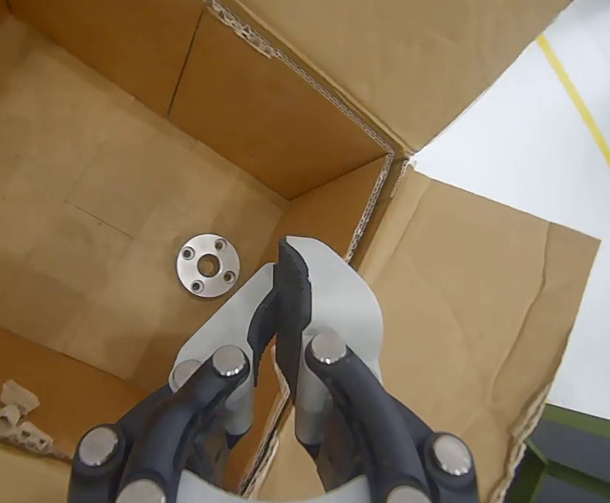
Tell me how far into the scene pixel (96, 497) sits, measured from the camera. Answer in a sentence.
It's about 58 mm away.
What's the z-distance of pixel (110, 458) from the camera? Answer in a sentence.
That's 64 mm.
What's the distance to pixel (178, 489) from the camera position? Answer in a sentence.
It's about 58 mm away.
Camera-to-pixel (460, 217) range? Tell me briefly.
232 mm.
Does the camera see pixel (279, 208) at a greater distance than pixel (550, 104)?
no
